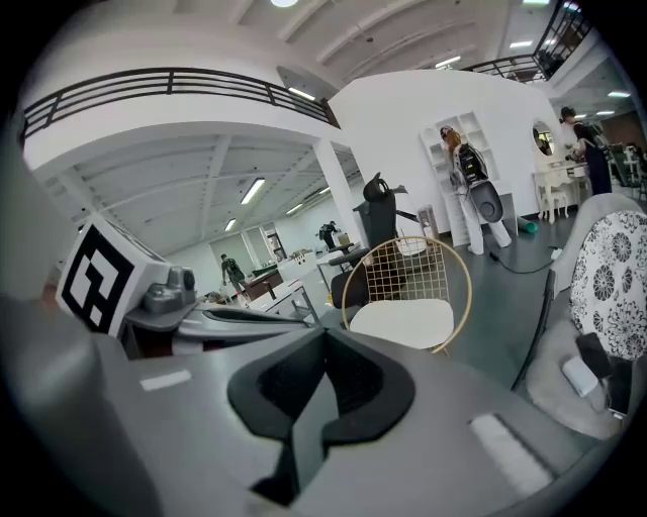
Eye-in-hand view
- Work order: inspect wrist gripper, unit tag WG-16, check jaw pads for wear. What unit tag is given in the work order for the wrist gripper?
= The unit tag is WG-16.
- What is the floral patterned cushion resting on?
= A light grey chair
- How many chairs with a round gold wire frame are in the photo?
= There is one chair with a round gold wire frame.
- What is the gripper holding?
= Nothing
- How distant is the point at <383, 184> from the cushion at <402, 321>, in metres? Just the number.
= 0.88
